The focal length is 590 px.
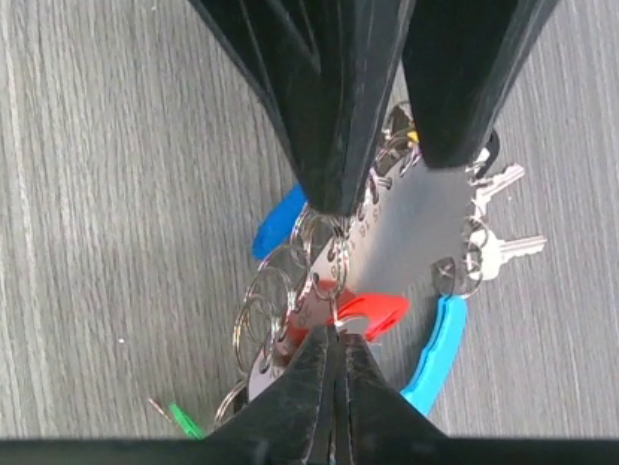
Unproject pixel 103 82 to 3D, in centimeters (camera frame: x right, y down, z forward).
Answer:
(-7.9, -5.7, 23.4)

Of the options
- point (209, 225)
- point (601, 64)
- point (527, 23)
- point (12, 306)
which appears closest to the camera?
point (527, 23)

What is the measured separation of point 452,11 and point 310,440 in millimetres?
100

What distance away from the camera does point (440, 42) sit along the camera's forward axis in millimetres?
138

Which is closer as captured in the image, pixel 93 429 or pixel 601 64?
pixel 93 429

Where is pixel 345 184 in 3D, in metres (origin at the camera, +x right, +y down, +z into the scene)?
(0.008, -0.010, 0.125)

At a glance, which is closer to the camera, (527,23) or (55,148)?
(527,23)

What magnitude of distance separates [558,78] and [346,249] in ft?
0.61

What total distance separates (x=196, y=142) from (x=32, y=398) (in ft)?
0.38

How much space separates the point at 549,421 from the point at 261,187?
0.623ft

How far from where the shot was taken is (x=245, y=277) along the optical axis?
0.24 m

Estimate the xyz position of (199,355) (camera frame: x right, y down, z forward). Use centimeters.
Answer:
(-4.4, 5.0, 23.4)

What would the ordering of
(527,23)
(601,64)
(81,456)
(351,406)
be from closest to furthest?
1. (81,456)
2. (351,406)
3. (527,23)
4. (601,64)

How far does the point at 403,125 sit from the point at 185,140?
0.09 meters

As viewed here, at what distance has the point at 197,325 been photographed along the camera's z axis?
236mm

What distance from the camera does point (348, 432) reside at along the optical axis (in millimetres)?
81

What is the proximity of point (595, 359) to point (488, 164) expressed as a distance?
0.406 feet

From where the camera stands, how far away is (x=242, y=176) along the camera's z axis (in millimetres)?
249

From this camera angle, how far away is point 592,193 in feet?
1.04

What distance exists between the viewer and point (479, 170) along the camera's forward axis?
0.29 m

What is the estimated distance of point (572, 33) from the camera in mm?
323

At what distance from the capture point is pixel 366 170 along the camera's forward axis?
0.12 meters

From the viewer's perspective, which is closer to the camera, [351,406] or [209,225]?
[351,406]
